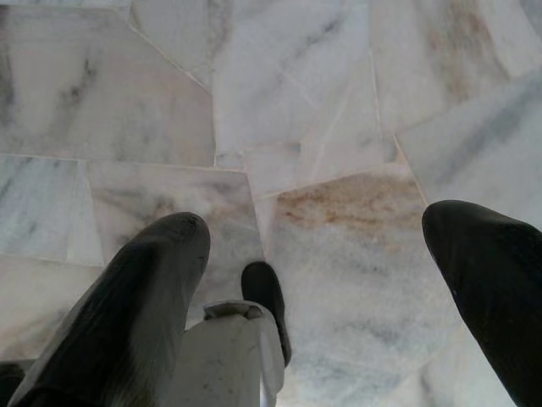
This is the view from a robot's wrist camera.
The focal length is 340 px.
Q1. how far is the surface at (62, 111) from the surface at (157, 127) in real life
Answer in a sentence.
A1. The estimated distance from the surface at (62, 111) to the surface at (157, 127) is 20.0 cm.

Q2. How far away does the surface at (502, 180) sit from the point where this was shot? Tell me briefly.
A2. The depth of the surface at (502, 180) is 62.4 cm.

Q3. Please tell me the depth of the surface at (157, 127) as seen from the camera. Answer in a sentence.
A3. The picture puts the surface at (157, 127) at a depth of 66.8 cm.

